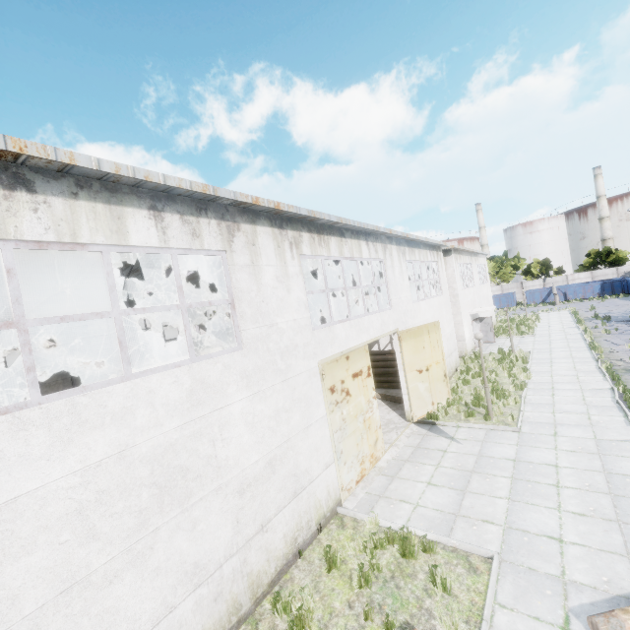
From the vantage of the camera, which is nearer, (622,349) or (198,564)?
(198,564)

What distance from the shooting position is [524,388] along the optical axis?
583 inches

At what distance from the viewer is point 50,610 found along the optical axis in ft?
12.4

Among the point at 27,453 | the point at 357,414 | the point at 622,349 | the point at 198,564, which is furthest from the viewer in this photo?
the point at 622,349

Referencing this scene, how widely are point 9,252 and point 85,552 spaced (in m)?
3.97

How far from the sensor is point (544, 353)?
20.5 m

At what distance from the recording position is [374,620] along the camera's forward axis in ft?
18.0

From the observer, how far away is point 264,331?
23.3ft

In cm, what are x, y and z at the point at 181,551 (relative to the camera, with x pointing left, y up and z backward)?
(216, -383, -509)

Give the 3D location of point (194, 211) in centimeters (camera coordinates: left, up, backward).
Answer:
(231, 199, -604)

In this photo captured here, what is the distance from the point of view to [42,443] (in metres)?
3.91

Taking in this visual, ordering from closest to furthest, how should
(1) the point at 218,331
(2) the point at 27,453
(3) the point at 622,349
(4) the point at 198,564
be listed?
1. (2) the point at 27,453
2. (4) the point at 198,564
3. (3) the point at 622,349
4. (1) the point at 218,331

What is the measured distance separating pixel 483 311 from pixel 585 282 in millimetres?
36703

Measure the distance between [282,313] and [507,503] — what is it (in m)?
7.22

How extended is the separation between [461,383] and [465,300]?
9781 mm

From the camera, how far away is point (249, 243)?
7070 mm

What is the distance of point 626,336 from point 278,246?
1028 inches

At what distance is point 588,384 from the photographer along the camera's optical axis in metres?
14.1

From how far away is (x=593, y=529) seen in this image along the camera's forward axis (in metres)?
6.57

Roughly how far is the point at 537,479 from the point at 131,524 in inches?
374

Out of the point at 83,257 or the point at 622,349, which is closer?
the point at 83,257

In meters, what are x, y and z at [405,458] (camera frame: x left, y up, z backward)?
(-3.04, -4.83, -10.62)

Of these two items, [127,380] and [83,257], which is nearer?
[127,380]
